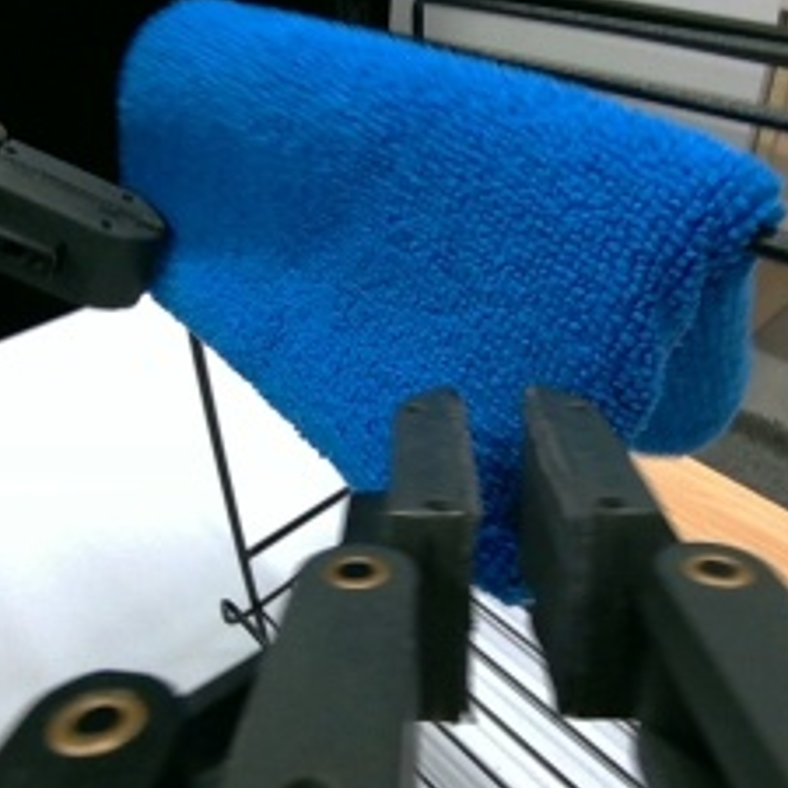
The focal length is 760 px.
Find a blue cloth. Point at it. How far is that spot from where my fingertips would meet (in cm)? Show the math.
Where the fingertips would meet: at (486, 443), depth ≈ 11.2 cm
Blue cloth: at (467, 232), depth ≈ 13.7 cm
Forward = object depth - fingertip depth = 13.7 - 11.2 = 2.5 cm
Right of the fingertips ≈ -0.1 cm
Down from the fingertips ≈ -3.6 cm
Straight-line distance = √(forward² + right² + down²) = √(2.5² + (-0.1)² + (-3.6)²) = 4.4 cm
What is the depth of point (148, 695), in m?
0.056
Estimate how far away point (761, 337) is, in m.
1.655
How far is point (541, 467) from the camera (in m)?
0.085
